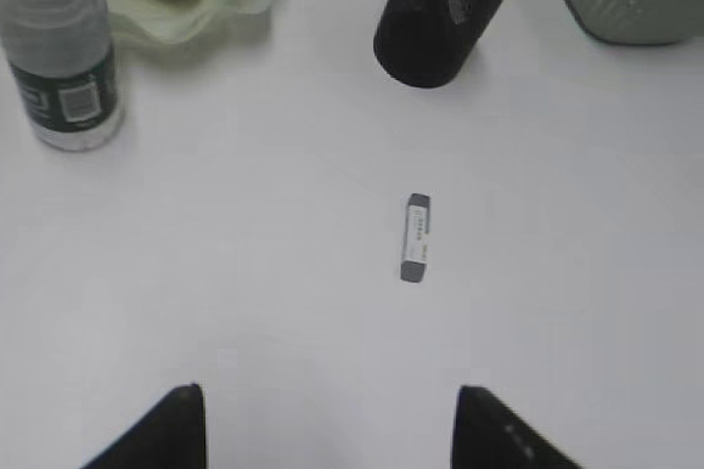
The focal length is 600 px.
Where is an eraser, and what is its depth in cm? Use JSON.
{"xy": [416, 237], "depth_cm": 42.2}
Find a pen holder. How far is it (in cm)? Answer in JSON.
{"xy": [432, 41], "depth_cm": 44.8}
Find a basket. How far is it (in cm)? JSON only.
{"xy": [637, 18], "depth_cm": 51.2}
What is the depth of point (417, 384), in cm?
39.0
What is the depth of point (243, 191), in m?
0.419
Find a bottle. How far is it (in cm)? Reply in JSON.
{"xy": [60, 65], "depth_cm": 32.4}
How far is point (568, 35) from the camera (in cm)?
55.0
